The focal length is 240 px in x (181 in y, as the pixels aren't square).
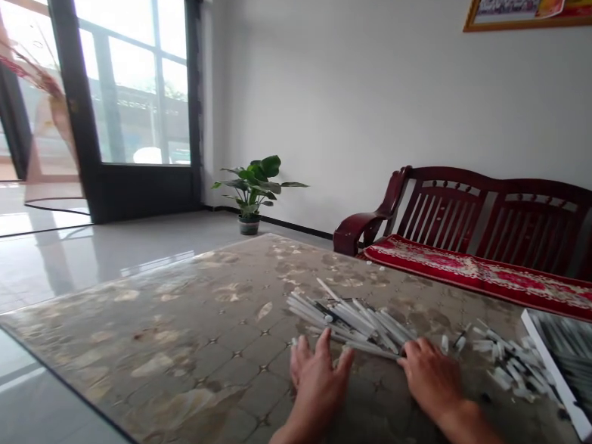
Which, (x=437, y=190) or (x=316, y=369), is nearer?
(x=316, y=369)

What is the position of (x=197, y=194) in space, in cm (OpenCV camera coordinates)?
(-92.3, -37.8, 283.0)

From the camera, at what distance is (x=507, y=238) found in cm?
108.0

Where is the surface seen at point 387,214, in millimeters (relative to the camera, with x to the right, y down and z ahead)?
(578, -64, 1451)

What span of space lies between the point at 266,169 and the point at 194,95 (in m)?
1.22

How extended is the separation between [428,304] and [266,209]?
161.5 cm

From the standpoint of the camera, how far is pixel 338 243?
1.13 metres

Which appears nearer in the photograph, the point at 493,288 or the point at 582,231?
the point at 493,288

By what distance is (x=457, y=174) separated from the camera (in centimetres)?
120.3

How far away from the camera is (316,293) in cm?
61.6

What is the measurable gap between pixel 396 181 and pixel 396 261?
730 mm

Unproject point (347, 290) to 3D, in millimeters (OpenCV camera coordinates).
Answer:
(133, 236, 621)

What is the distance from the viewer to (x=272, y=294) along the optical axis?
0.63 meters

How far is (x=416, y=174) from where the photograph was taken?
4.382ft

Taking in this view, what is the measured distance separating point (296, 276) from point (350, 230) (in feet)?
1.54

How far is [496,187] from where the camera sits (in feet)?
3.58

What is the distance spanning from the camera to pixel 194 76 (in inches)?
90.10

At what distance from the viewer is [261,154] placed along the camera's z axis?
209.0cm

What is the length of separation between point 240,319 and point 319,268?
0.27 m

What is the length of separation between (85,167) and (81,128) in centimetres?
34.0

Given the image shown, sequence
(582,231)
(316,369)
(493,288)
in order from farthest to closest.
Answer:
(582,231), (493,288), (316,369)

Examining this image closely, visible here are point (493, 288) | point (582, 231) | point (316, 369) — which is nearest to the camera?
point (316, 369)
